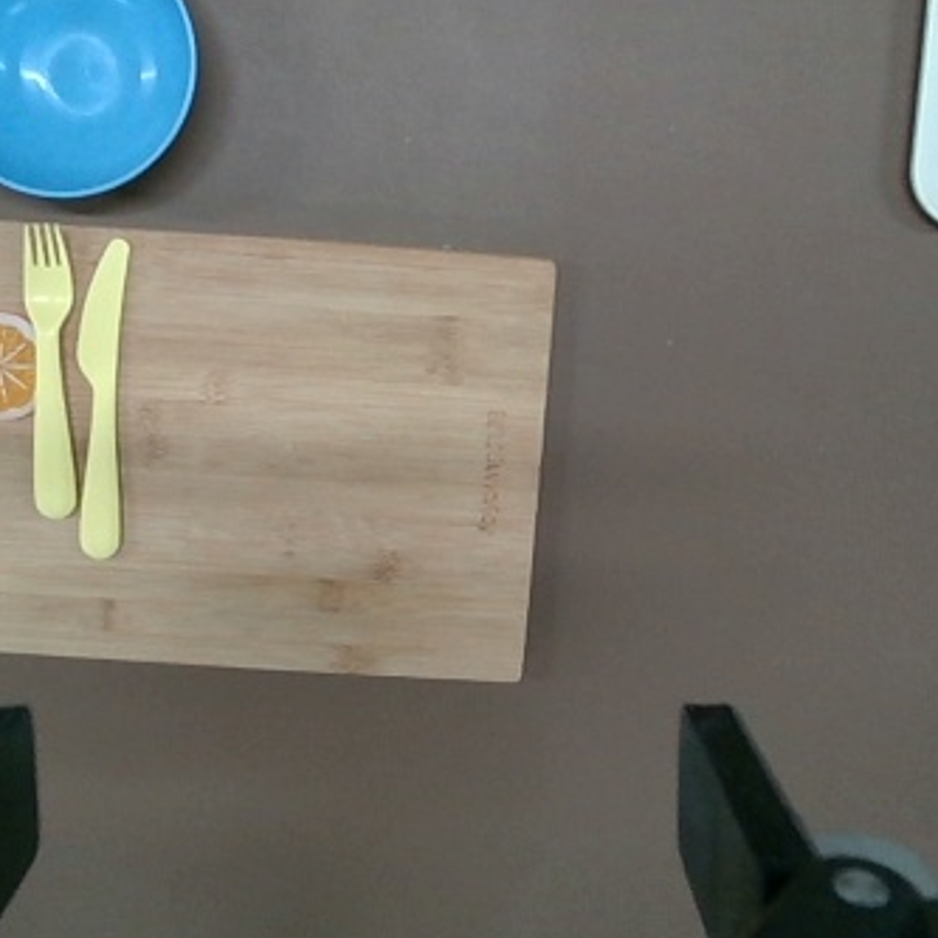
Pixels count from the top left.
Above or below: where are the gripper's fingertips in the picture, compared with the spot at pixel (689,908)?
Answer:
above
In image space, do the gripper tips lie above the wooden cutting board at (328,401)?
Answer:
no
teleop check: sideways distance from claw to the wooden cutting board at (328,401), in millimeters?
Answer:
left: 45 millimeters
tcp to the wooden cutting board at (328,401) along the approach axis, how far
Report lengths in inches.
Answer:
about 16.7 inches
